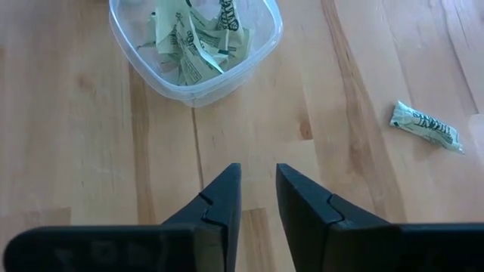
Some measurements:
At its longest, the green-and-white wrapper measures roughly 0.052 m.
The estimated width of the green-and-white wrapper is 0.017 m.
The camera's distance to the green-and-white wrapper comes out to 0.185 m.
